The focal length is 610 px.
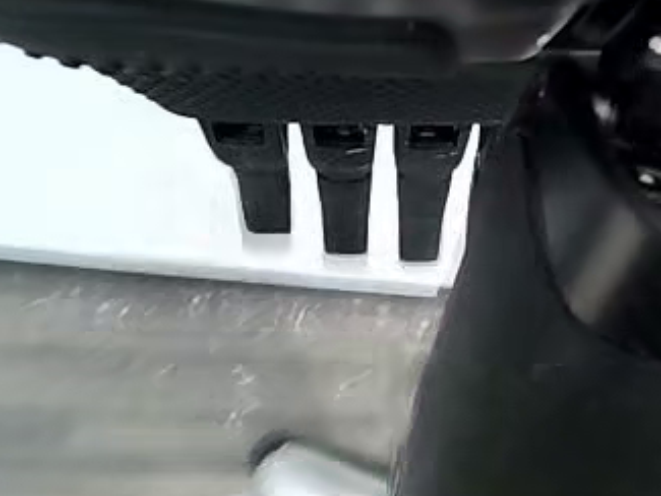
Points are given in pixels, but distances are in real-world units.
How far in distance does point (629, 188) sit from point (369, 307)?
0.551m

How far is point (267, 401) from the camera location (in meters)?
0.585

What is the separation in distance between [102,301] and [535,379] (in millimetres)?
560

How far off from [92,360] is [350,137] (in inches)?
20.62

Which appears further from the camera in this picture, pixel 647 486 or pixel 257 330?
pixel 257 330

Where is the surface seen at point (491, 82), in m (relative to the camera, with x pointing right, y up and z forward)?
(0.020, 0.021, 0.075)

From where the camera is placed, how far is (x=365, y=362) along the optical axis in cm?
59.8

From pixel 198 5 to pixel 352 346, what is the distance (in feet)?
1.815

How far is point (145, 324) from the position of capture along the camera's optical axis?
581 millimetres

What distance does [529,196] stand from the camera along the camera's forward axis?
0.207 feet

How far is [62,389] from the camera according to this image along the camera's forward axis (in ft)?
1.874

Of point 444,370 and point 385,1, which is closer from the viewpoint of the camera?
point 385,1

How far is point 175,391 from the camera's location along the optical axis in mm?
579

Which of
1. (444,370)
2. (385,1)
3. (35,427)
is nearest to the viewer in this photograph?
(385,1)

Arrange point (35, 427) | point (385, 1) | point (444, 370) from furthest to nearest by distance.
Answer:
point (35, 427)
point (444, 370)
point (385, 1)

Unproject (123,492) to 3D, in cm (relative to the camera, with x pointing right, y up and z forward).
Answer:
(-17.6, -21.0, 56.8)

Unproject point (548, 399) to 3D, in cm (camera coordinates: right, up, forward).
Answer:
(2.4, -1.7, 6.7)

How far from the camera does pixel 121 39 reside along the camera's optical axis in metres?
0.063

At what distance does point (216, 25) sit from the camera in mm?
60

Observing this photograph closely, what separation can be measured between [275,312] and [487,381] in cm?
52.8

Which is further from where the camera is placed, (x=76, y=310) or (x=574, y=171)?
(x=76, y=310)

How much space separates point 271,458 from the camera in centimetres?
56.1

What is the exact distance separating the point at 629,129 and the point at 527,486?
4.4 centimetres
